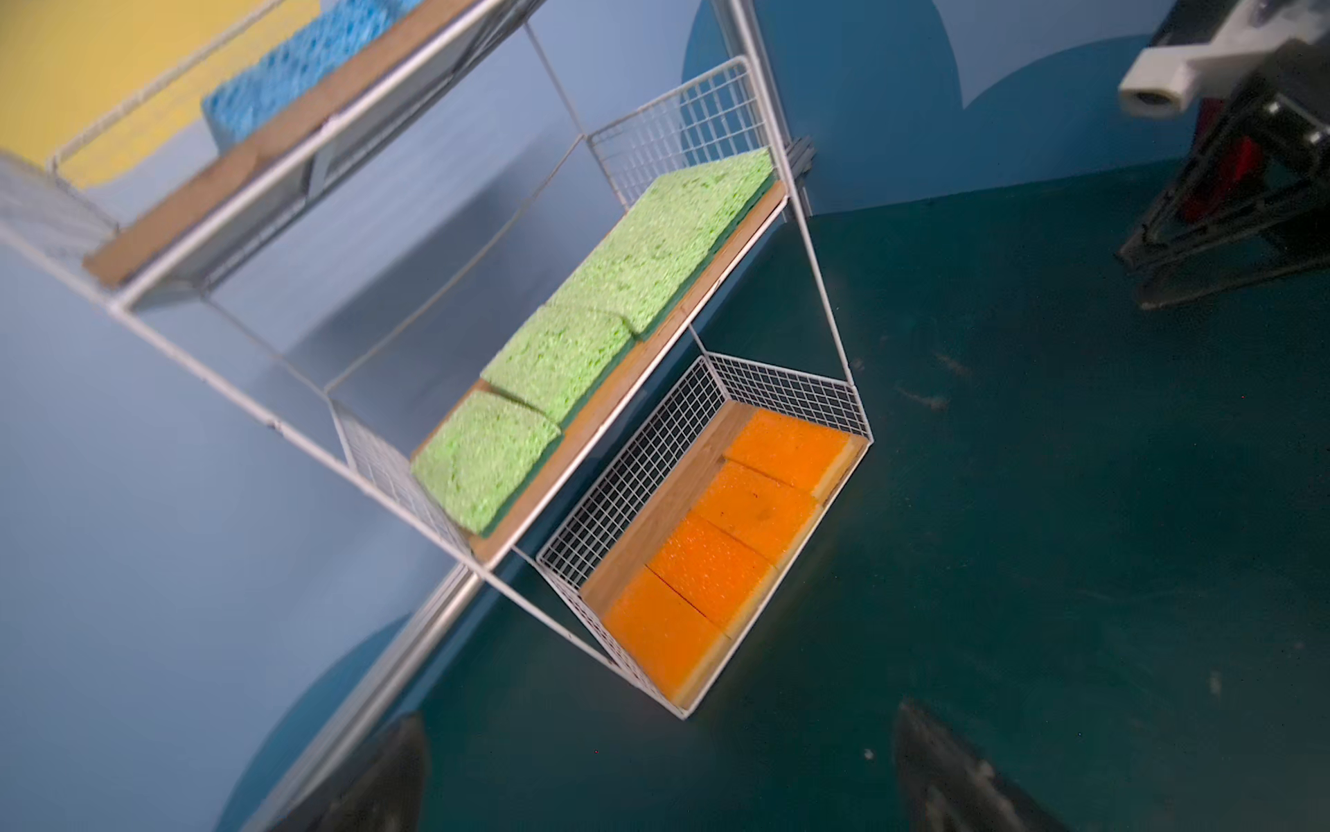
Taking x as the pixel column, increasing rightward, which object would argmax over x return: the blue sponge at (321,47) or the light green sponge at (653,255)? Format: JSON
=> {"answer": "the light green sponge"}
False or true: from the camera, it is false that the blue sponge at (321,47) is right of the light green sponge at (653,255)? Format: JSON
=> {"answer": "true"}
